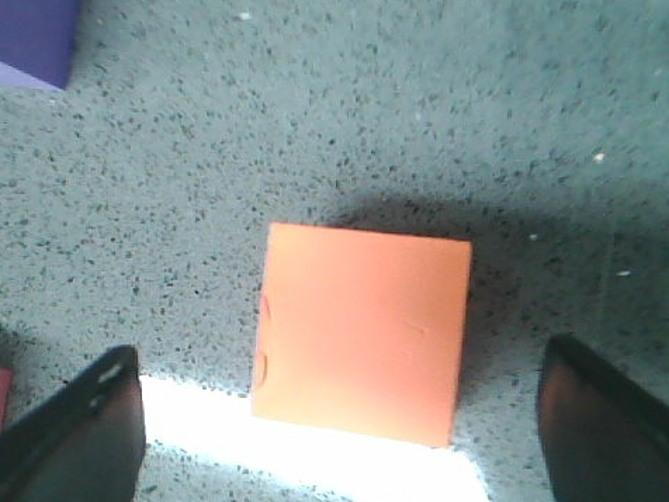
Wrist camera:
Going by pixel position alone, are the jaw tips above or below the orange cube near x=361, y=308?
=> Below
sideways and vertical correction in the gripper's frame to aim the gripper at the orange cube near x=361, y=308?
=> Right: 0.1 in / down: 1.1 in
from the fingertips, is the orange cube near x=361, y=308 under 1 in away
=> No
